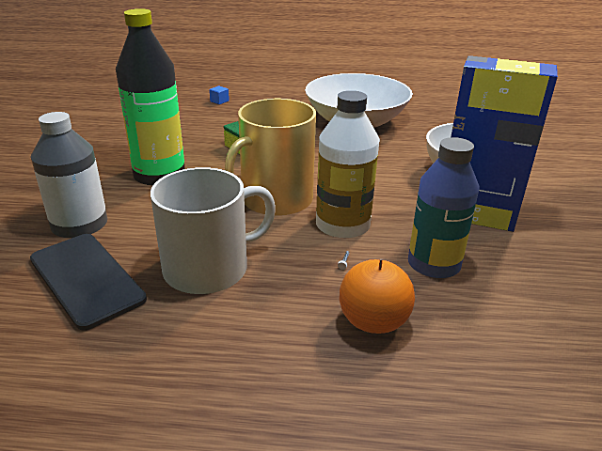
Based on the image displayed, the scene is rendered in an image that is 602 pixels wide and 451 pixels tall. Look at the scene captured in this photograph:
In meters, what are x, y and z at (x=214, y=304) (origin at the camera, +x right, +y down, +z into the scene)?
(-0.082, 0.076, 0.521)

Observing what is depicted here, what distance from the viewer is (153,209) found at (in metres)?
0.51

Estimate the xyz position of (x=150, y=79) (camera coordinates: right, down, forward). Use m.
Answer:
(-0.175, -0.170, 0.636)

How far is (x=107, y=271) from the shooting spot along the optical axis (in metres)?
0.55

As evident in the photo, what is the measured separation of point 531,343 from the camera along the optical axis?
48.9 centimetres

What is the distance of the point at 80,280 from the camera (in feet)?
1.75

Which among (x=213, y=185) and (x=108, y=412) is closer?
(x=108, y=412)

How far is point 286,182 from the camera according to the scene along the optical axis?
632mm

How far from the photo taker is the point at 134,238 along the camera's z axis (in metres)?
0.61

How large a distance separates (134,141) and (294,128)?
8.52 inches

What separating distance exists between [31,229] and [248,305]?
286mm

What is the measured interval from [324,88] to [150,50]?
36.3 cm

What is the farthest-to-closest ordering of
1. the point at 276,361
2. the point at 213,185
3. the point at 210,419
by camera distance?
the point at 213,185 → the point at 276,361 → the point at 210,419

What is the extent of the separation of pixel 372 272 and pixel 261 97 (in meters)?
0.59

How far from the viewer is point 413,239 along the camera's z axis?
0.56 meters

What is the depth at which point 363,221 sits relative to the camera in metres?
0.61

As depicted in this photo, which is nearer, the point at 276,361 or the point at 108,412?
the point at 108,412

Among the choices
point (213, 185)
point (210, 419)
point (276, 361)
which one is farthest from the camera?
point (213, 185)

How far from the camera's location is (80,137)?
582mm

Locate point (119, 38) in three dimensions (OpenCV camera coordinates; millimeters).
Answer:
(-431, -444, 1295)

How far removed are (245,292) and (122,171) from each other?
0.31 metres

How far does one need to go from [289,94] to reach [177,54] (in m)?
0.35

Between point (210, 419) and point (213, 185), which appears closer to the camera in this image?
point (210, 419)
